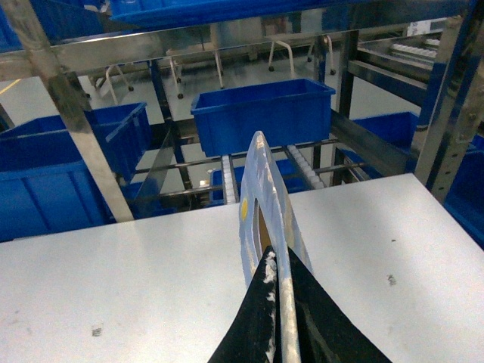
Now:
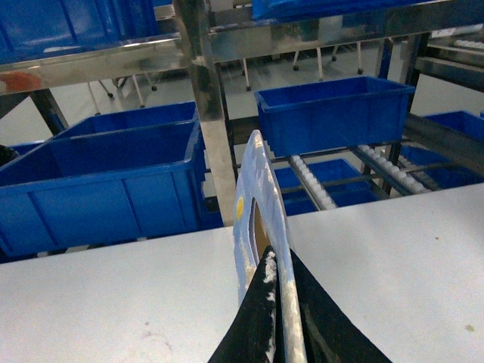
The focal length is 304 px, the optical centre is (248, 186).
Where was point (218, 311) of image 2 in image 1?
[85, 299]
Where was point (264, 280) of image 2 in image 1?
on the gripper
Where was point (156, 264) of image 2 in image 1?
[46, 258]
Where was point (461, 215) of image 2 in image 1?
[331, 212]
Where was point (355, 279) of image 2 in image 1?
[215, 270]
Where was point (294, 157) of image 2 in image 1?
[223, 157]
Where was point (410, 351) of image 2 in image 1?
hidden
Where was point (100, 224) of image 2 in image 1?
[8, 222]
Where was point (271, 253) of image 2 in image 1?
on the gripper
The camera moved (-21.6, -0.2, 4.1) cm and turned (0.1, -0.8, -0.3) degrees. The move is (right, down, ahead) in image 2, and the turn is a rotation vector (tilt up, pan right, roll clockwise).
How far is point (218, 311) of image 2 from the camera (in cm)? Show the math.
In image 1: (85, 299)
Lens distortion: small
With the camera's turn undone = (85, 299) rotated by (-0.1, 0.8, 0.3) degrees = (90, 298)
Shift in x = 90 - 218 = -128 px
Pixels from centre = 90 - 248 = -158 px
Depth = (focal length · move right - pixels from centre · move ahead) / shift = (304 · (-21.6) - (-158) · 4.1) / (-128) = (-6566.4 - (-647.8)) / (-128) = -5918.6 / (-128) = 46.2 cm
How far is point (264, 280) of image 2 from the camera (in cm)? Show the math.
In image 1: it moves with the camera, so can't triangulate
Estimated depth ≈ 7.7 cm
